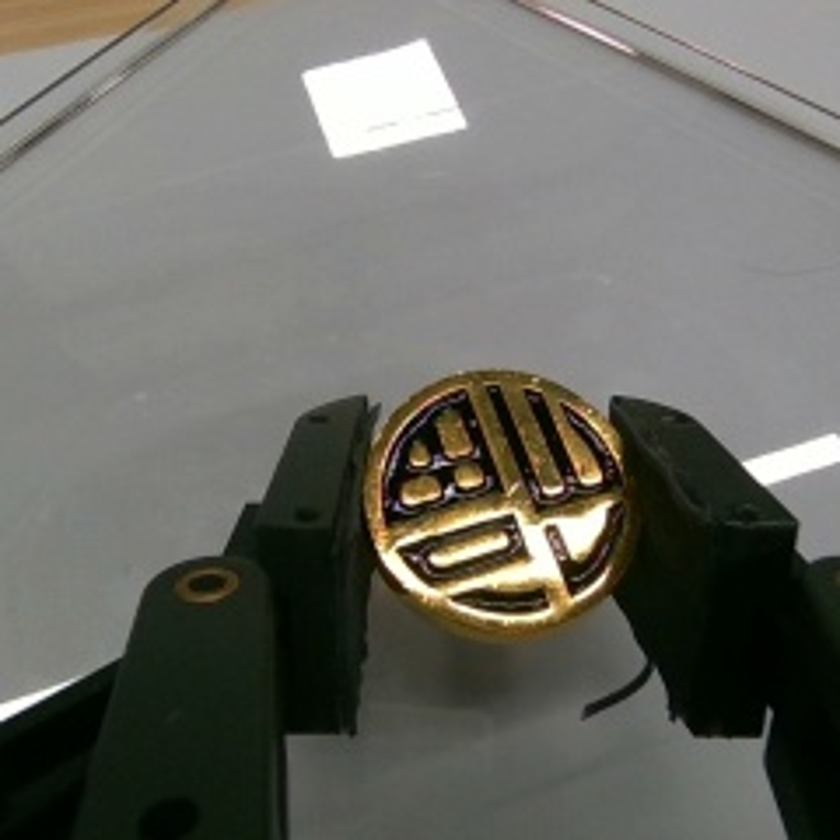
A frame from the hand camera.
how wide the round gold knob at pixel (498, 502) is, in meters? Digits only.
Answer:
0.031
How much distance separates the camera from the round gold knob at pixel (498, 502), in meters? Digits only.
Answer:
0.088
